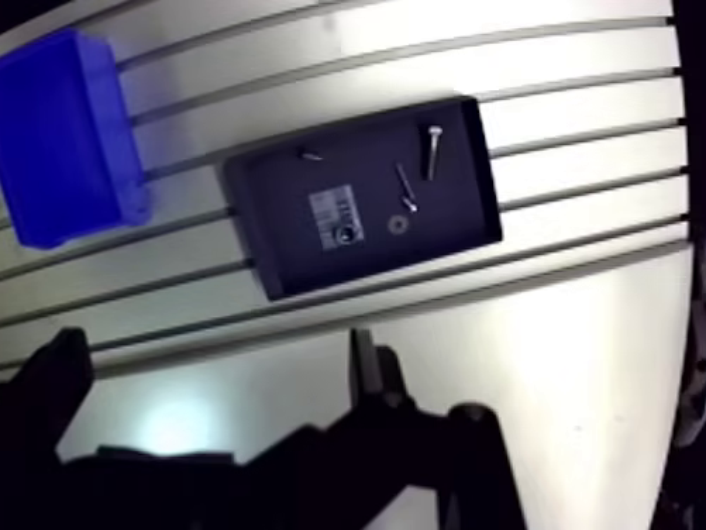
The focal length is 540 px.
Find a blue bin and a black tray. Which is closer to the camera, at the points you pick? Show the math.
Blue bin: at (47, 90), depth ≈ 41.6 cm
Black tray: at (333, 230), depth ≈ 46.3 cm
Comparison: 41.6 < 46.3
Closer: blue bin
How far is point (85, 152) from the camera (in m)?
0.44
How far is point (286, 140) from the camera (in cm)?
42.3
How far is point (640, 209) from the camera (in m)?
0.46
